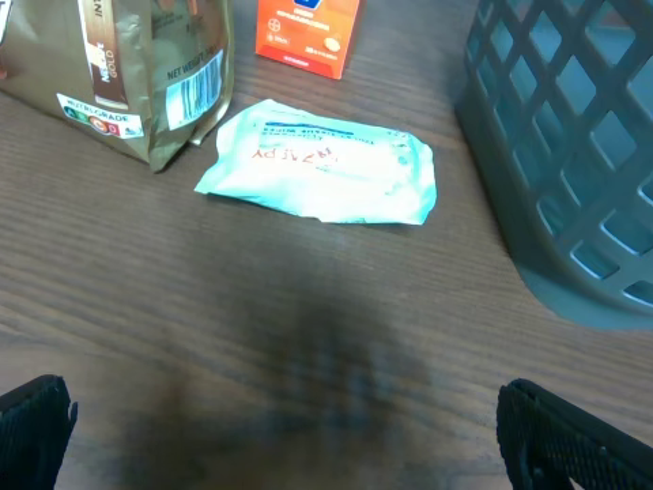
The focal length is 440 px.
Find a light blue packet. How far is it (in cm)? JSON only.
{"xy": [332, 170], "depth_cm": 23.4}
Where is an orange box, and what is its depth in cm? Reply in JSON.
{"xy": [302, 26], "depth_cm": 30.2}
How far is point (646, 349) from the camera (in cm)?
22.7
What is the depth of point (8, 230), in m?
0.22
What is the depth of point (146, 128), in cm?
22.9
